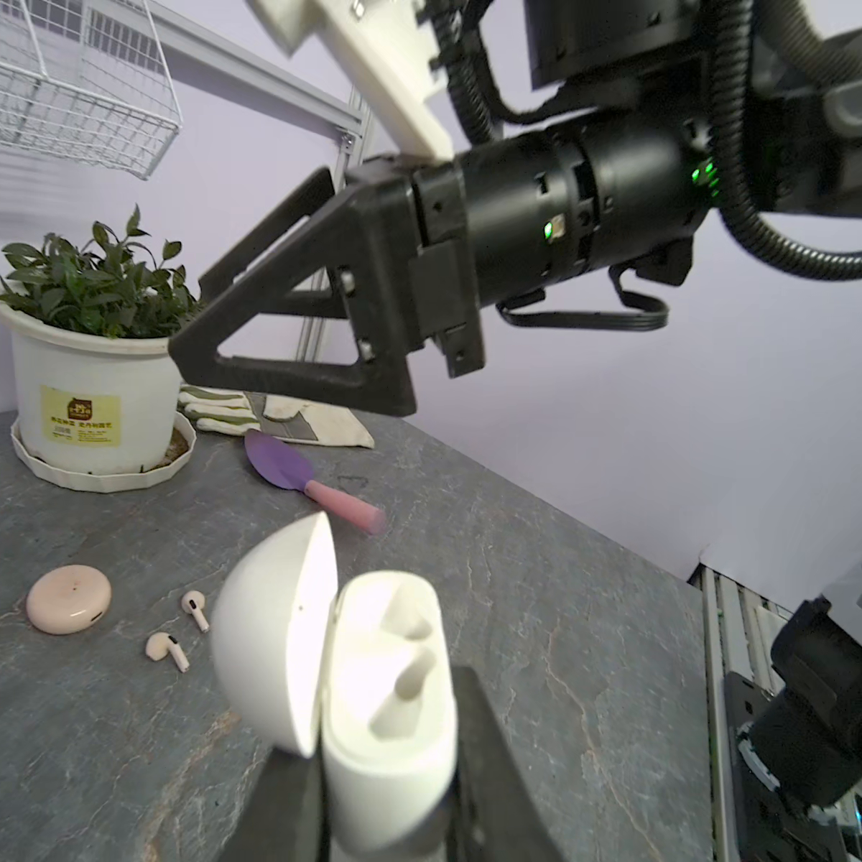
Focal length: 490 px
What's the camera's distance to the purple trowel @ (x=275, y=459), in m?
approximately 0.571 meters
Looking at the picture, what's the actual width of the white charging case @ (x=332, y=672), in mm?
approximately 32 millimeters
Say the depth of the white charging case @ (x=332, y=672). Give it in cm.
approximately 7.3 centimeters
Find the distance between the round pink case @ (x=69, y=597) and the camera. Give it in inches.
approximately 12.9 inches
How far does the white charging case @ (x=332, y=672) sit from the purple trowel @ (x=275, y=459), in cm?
approximately 51.1 centimeters
